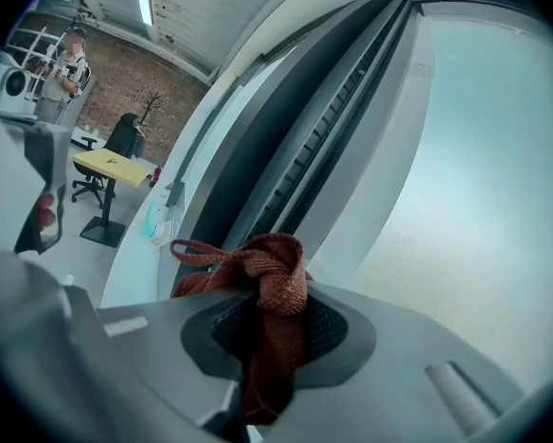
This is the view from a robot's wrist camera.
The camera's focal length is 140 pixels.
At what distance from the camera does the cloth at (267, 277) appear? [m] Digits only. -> 0.086
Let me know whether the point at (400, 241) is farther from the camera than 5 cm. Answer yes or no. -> Yes.
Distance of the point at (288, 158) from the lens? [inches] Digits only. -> 4.1
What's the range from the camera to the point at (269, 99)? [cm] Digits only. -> 10.1
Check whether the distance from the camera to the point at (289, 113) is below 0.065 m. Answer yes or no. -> No.
